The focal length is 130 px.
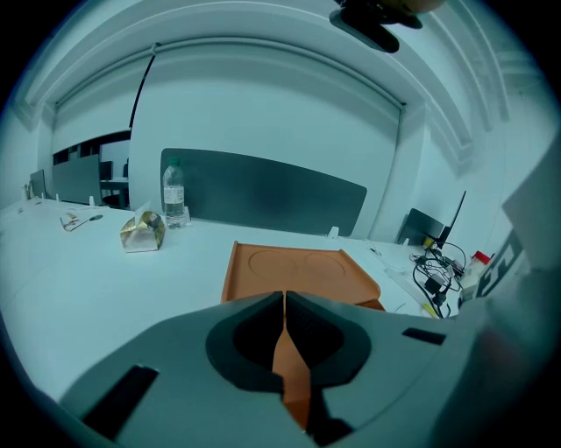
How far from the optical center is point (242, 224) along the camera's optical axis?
0.506m

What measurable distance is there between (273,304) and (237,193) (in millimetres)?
432

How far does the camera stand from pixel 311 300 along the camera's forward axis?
8.5cm

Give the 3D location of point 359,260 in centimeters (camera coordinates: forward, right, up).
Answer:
(45.1, 28.9, -12.9)

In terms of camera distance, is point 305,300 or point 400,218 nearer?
point 305,300

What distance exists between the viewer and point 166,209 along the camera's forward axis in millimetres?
348

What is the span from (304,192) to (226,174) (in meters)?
0.287

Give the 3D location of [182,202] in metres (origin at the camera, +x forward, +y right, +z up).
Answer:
(0.379, -0.335, 0.079)

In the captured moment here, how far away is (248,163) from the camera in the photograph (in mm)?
415

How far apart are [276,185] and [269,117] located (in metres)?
0.442

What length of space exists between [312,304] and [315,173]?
1.533 feet

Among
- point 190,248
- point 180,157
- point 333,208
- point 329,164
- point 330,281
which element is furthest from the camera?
point 329,164

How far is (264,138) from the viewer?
2.023 feet

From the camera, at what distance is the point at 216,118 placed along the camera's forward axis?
53.6 centimetres

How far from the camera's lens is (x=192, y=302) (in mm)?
187

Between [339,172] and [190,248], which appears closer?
[190,248]

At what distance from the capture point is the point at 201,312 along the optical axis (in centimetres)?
6.1

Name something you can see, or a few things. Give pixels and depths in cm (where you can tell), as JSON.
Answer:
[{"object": "crumpled gold wrapper", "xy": [143, 232]}, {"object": "water bottle", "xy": [175, 194]}, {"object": "lid", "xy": [298, 269], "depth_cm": 22.7}, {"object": "dark divider panel", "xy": [263, 192], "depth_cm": 46.5}]
